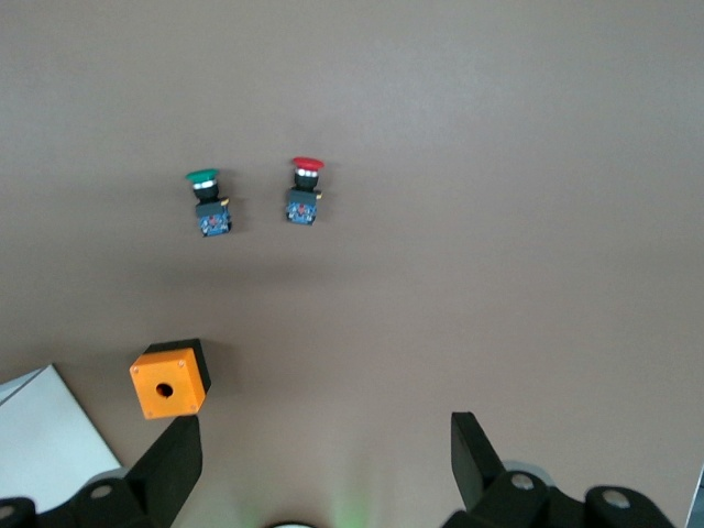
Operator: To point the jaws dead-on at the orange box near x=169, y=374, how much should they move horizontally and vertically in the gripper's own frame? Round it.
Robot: left by 0.22 m, down by 0.12 m
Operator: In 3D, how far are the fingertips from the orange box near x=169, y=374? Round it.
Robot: 0.45 m
